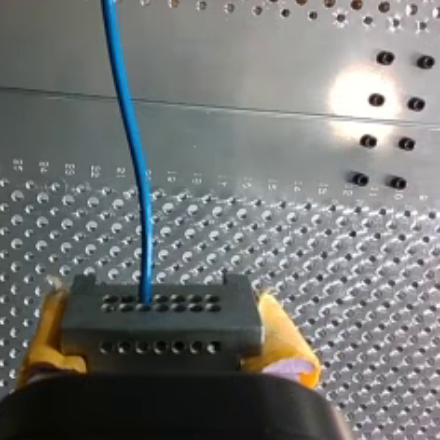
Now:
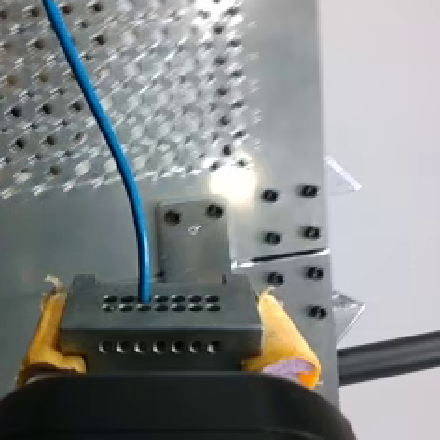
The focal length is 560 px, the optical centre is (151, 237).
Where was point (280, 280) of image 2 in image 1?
out of view
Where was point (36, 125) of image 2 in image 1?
out of view
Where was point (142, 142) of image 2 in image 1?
out of view
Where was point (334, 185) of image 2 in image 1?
out of view
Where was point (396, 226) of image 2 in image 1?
out of view
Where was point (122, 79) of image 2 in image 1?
out of view
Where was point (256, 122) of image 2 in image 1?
out of view
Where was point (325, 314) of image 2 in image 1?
out of view
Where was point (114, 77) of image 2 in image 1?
out of view
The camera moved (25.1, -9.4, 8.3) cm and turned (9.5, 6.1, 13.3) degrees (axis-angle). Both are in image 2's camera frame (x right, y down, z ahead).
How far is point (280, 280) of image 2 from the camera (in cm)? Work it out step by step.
Same point in image 1: out of view, so can't triangulate
Depth ≈ 40.7 cm
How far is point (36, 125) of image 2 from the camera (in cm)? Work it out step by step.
Same point in image 1: out of view, so can't triangulate
Depth ≈ 36.7 cm
